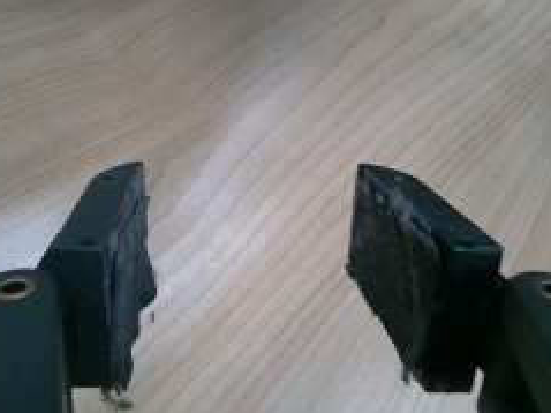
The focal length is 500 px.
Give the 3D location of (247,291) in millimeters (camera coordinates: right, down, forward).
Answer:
(-10, 28, 166)

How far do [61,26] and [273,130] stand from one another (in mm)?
91

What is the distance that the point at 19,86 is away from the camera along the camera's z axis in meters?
0.160

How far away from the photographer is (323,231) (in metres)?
0.190

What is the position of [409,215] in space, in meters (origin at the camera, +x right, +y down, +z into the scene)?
(0.023, 0.002, 0.091)

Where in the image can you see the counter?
(358, 58)

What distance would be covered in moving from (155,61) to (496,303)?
0.152 metres

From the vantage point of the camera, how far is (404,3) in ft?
0.903

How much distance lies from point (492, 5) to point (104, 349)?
31.3cm

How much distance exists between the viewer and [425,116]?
0.242 meters

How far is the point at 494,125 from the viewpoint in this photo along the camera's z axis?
261mm

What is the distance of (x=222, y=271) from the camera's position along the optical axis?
0.165m

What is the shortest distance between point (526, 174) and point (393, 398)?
137 millimetres

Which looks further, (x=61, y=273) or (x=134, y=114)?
(x=134, y=114)

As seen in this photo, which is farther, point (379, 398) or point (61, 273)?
point (379, 398)

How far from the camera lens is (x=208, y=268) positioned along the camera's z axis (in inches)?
6.43

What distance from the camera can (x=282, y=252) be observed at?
17.8 cm

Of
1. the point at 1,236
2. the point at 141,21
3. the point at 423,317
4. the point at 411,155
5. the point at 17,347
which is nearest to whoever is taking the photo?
the point at 17,347
